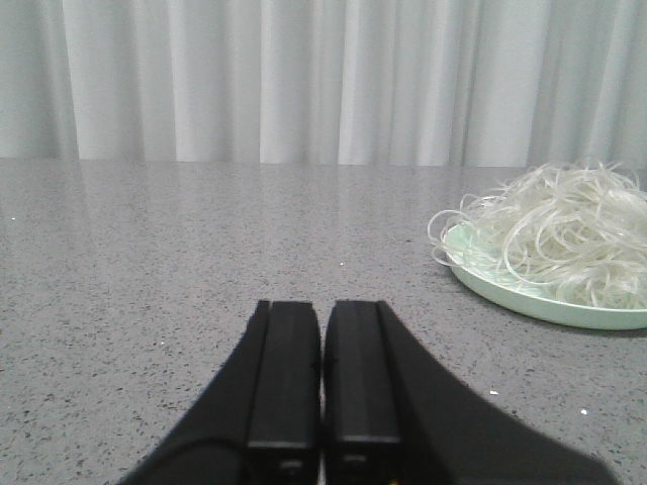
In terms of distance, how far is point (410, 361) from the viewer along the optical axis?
86 millimetres

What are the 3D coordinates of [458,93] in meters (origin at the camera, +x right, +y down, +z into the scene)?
(0.212, -0.200, 0.788)

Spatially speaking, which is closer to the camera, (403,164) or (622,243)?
(622,243)

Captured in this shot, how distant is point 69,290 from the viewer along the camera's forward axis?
1.212 ft

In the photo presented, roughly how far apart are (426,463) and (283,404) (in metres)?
0.024

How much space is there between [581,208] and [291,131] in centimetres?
52.1

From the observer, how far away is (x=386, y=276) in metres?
0.400

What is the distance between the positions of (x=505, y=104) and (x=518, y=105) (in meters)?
0.018

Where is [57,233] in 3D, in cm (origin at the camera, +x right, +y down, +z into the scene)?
(-25.6, 1.3, 47.8)

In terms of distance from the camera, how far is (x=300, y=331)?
100 millimetres

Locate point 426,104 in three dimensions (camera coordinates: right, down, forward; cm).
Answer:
(16.0, -18.2, 78.1)

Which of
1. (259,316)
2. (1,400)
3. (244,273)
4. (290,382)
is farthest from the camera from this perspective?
(244,273)

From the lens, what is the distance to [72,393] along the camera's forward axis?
25.8 cm

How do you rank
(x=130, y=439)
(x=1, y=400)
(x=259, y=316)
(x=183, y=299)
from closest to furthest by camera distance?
1. (x=259, y=316)
2. (x=130, y=439)
3. (x=1, y=400)
4. (x=183, y=299)

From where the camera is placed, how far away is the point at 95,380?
0.269m

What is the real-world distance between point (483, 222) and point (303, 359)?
37.0 centimetres

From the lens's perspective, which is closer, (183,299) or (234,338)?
(234,338)

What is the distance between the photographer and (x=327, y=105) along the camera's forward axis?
2.596ft

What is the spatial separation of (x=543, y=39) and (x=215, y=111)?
512 mm

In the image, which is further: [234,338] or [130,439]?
[234,338]

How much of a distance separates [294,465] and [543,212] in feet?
1.126

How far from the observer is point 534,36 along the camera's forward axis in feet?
2.443

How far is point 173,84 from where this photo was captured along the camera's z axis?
76.8 cm
